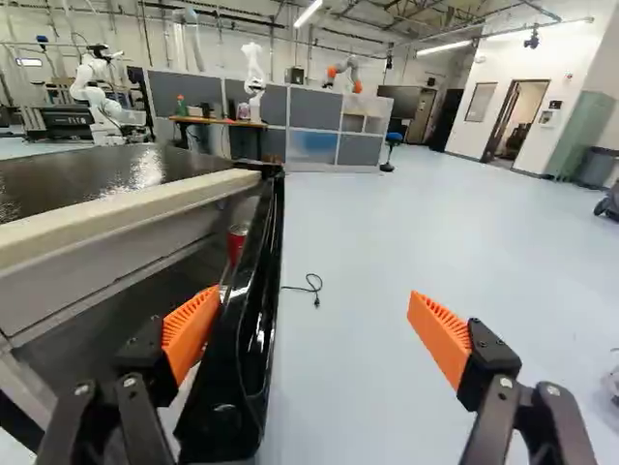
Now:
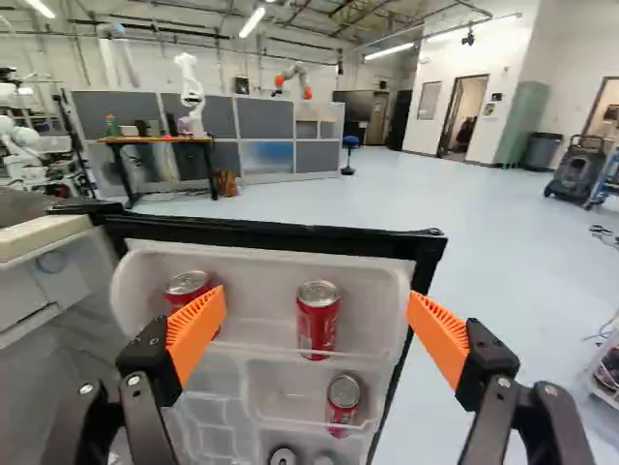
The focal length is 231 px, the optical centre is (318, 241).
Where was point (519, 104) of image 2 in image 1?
[580, 114]
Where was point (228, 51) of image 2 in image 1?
[281, 40]
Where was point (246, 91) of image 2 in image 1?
[300, 81]
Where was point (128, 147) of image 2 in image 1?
[192, 127]
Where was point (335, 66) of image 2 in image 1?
[384, 60]
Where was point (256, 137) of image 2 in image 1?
[304, 126]
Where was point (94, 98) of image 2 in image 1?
[168, 79]
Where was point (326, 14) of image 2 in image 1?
[381, 6]
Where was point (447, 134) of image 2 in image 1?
[496, 139]
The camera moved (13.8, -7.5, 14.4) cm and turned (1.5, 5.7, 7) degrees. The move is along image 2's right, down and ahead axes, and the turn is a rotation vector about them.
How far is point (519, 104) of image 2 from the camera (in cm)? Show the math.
In image 1: (580, 114)
Lens distortion: too large to triangulate
Depth ~ 543.4 cm
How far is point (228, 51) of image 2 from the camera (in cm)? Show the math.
In image 1: (281, 40)
Lens distortion: small
With the camera's turn undone = (281, 40) rotated by (-1.5, -5.7, -7) degrees = (234, 53)
Disparity in x = 234 - 228 = 6 px, too small to triangulate
Depth ~ 697.7 cm
